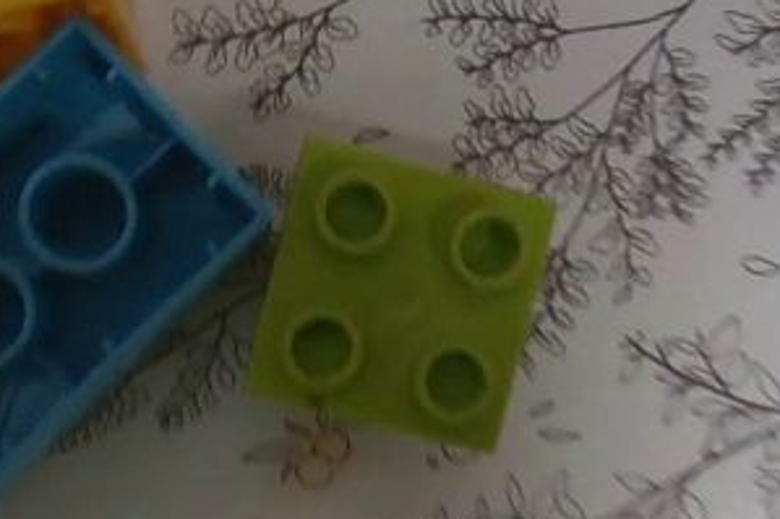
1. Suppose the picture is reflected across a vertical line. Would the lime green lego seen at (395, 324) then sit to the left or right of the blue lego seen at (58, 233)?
left
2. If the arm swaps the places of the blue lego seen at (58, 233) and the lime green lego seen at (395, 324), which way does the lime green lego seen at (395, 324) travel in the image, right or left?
left
